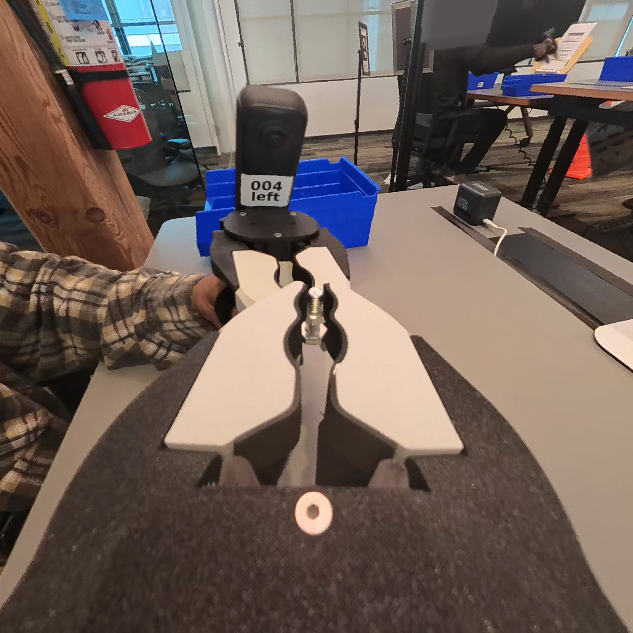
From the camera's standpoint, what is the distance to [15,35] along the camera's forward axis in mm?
455

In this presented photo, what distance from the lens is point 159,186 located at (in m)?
2.095

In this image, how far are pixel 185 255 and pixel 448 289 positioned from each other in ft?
1.459

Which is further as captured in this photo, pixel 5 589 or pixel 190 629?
pixel 5 589

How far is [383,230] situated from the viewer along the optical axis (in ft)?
1.883

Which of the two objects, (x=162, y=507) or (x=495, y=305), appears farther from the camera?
(x=495, y=305)

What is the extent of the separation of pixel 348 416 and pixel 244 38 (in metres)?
5.425

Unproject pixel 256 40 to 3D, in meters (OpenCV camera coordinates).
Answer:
(-0.814, -3.758, 3.905)

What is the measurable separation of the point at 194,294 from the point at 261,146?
131 mm

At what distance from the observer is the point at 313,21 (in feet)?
12.859

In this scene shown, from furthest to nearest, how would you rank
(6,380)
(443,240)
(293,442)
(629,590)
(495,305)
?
(443,240) → (495,305) → (6,380) → (629,590) → (293,442)

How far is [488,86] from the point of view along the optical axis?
7.498 ft

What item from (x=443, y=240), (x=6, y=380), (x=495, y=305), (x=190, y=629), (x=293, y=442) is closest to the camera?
(x=190, y=629)

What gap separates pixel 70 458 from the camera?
10.51 inches

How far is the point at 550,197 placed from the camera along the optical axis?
2086 mm

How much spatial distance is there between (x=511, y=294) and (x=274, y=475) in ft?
1.252

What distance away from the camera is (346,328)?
0.320 ft

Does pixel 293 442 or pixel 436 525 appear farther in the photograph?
pixel 293 442

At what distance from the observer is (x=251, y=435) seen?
66 mm

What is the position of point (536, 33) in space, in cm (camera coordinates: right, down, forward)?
(253.6, -327.1, 332.5)

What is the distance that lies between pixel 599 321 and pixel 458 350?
0.189 metres

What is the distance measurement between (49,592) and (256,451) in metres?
0.036

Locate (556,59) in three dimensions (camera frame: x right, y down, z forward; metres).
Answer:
(1.754, -1.887, 2.111)
